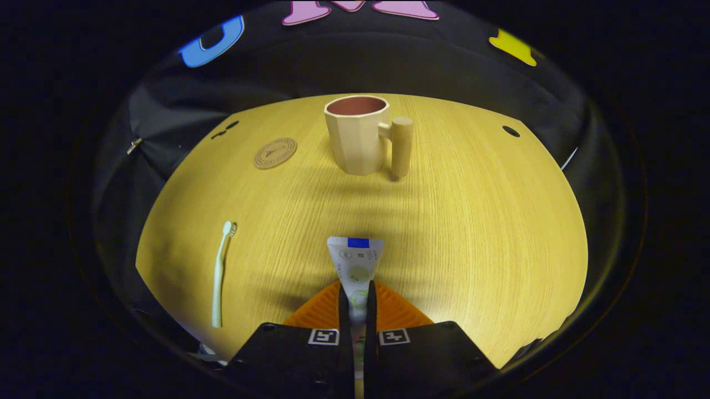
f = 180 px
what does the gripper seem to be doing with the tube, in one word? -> holding
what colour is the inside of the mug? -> the inside of the mug is a reddish brown.
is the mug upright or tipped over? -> the mug is standing upright.
Is the white toothpaste tube at [355, 260] more than 10 centimetres from where the picture was taken? -> yes
